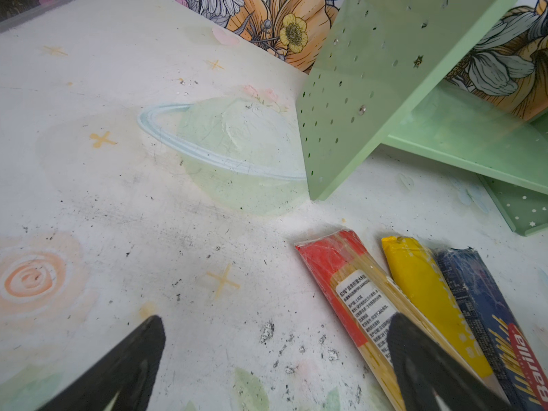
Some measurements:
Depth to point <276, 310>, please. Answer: 22.6 centimetres
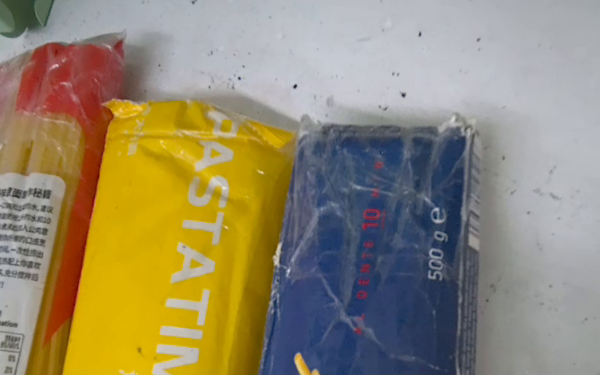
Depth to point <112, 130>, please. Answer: 23.7 centimetres
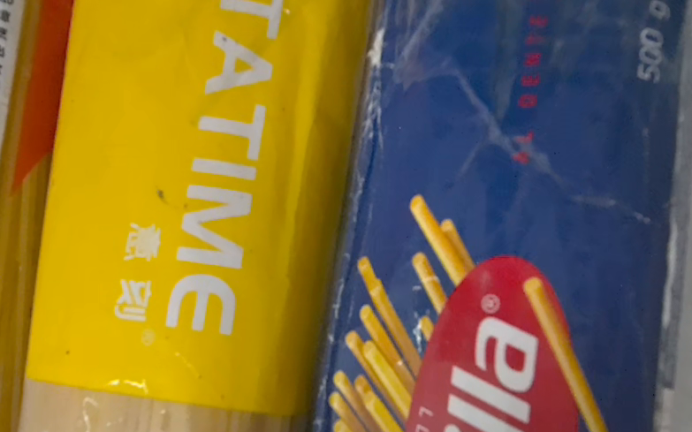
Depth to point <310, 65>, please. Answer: 15.6 centimetres
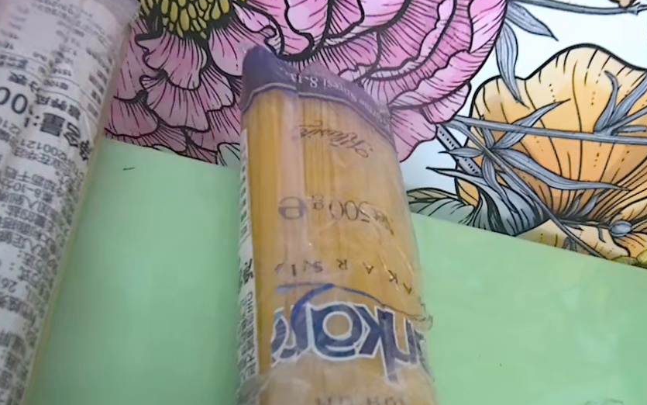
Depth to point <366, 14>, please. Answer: 28.4 centimetres
